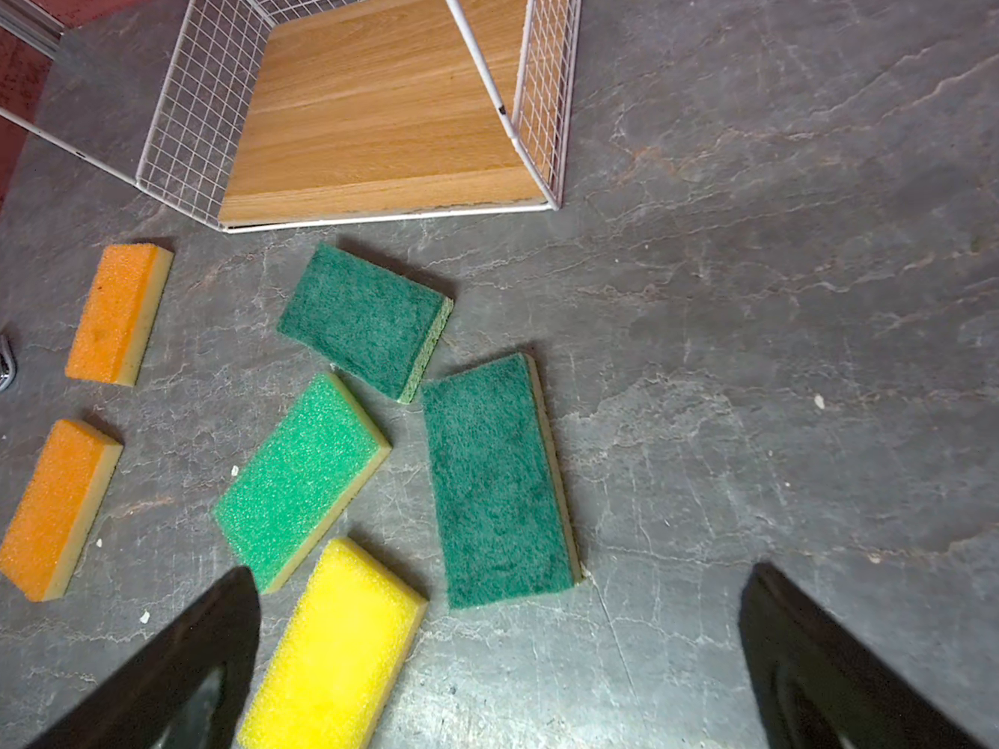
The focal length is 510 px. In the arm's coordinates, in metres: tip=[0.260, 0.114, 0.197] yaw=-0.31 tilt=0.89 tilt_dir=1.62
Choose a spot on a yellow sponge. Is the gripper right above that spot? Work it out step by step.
Yellow sponge: pixel (313, 715)
Going straight down, the gripper lands at: (633, 541)
Gap right in the image ≈ -0.176 m
Gap up in the image ≈ -0.083 m
Image right, in the arm's axes = (cos(yaw), sin(yaw)) = (cos(-0.31), sin(-0.31)) = (0.952, -0.305)
Image up, in the arm's axes = (-sin(yaw), cos(yaw)) = (0.305, 0.952)
Move = gap right × image right + gap up × image up = -0.176 × (0.952, -0.305) + (-0.083) × (0.305, 0.952) = (-0.193, -0.025) m
Target = tip + move = (0.260, 0.114) + (-0.193, -0.025) = (0.067, 0.089) m
Distance to move = √((-0.193)² + (-0.025)²) = 0.195 m
Lined up (within 0.02 m)? 0.195 ≥ 0.02, so no
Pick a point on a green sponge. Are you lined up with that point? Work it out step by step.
Green sponge: pixel (358, 313)
Going straight down, the gripper lands at: (633, 541)
Gap right in the image ≈ -0.161 m
Gap up in the image ≈ 0.130 m
Image right, in the arm's axes = (cos(yaw), sin(yaw)) = (cos(-0.31), sin(-0.31)) = (0.952, -0.305)
Image up, in the arm's axes = (-sin(yaw), cos(yaw)) = (0.305, 0.952)
Move = gap right × image right + gap up × image up = -0.161 × (0.952, -0.305) + 0.130 × (0.305, 0.952) = (-0.114, 0.173) m
Target = tip + move = (0.260, 0.114) + (-0.114, 0.173) = (0.146, 0.287) m
Distance to move = √((-0.114)² + 0.173²) = 0.207 m
Lined up (within 0.02 m)? 0.207 ≥ 0.02, so no
